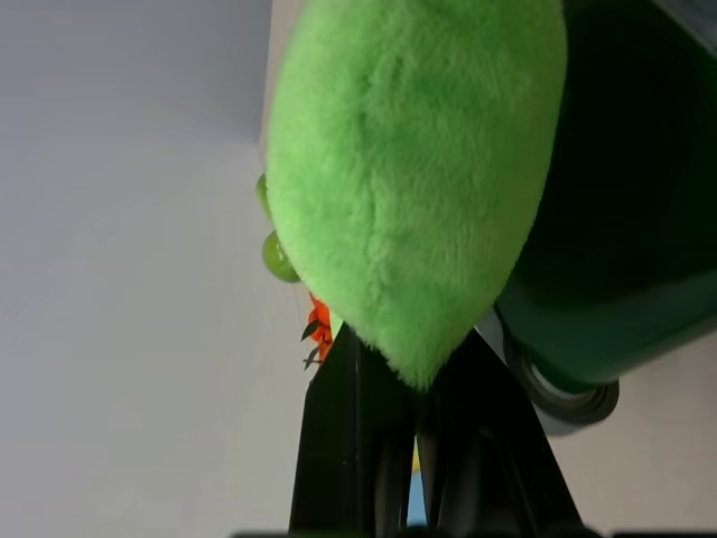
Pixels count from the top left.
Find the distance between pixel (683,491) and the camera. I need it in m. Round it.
~0.15 m
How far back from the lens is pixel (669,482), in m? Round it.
~0.16 m
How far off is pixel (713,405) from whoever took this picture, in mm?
~141 mm
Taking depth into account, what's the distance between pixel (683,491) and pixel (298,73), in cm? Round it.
~19 cm
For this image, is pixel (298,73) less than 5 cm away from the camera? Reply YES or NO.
NO
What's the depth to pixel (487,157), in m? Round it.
~0.06 m
